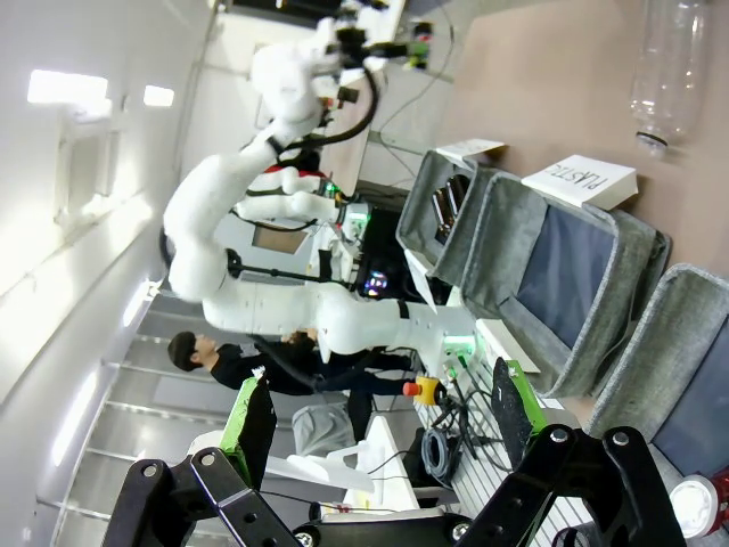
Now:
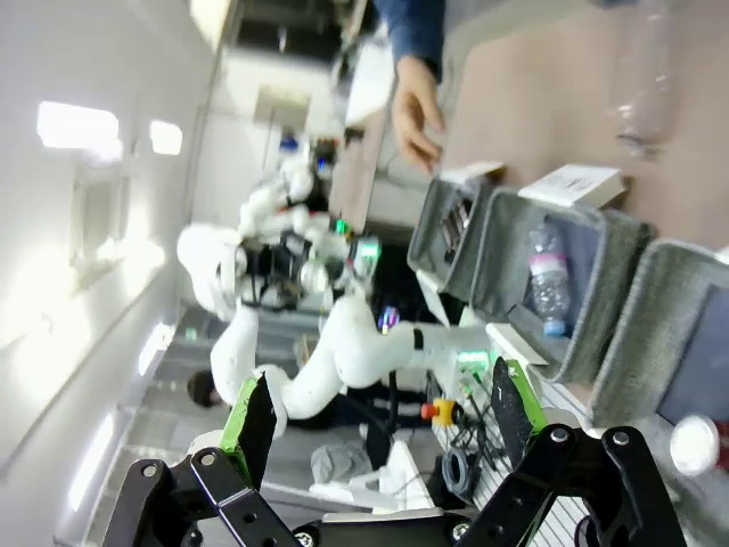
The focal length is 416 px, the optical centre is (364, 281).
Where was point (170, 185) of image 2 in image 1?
[160, 138]
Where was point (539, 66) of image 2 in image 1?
[552, 42]
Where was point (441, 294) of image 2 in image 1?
[430, 278]
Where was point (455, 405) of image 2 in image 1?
[438, 385]
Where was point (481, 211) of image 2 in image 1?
[478, 194]
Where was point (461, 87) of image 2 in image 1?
[465, 55]
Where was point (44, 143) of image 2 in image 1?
[30, 99]
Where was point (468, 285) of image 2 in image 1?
[460, 272]
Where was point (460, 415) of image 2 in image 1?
[443, 396]
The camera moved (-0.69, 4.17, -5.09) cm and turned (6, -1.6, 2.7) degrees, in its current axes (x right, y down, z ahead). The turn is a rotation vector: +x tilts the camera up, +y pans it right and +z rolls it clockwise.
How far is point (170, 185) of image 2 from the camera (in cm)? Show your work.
Same point in image 1: (160, 138)
Lens distortion: too large to triangulate
Depth by eye ≈ 422.3 cm
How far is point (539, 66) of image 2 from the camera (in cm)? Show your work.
Same point in image 1: (552, 42)
Lens distortion: too large to triangulate
Depth by eye ≈ 68.8 cm
